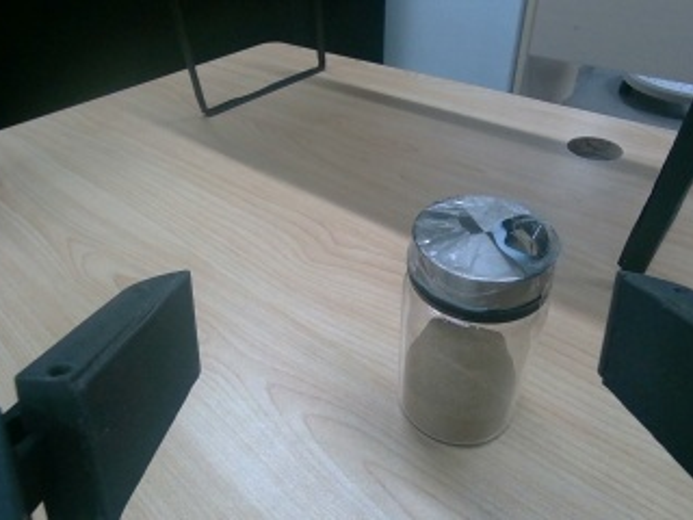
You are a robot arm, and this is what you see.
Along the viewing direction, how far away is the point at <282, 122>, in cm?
Close to 58.1 centimeters.
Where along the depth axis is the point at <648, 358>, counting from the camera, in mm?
It's roughly 85 millimeters from the lens.
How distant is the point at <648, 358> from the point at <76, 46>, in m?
I get 0.883 meters.
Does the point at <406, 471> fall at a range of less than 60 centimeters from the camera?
Yes.
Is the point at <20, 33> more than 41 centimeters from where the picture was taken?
Yes.
